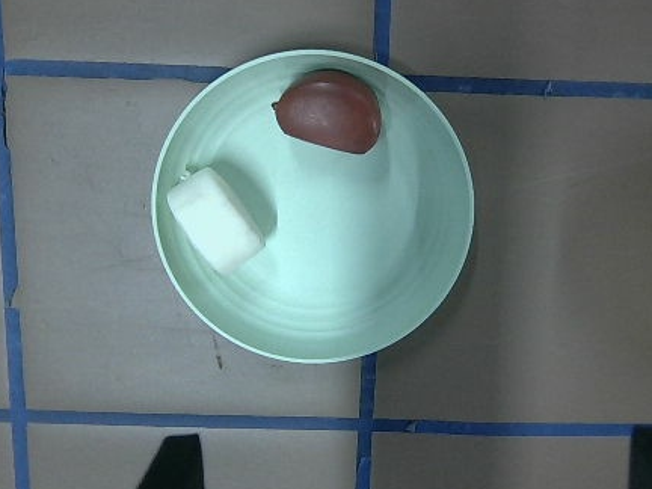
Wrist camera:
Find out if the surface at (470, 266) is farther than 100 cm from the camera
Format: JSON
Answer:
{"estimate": false}
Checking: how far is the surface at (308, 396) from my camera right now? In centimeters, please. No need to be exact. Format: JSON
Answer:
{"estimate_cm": 50}
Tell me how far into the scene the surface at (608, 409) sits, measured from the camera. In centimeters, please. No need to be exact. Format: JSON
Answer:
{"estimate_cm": 49}
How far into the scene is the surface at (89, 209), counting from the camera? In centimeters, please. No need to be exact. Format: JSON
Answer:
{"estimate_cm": 46}
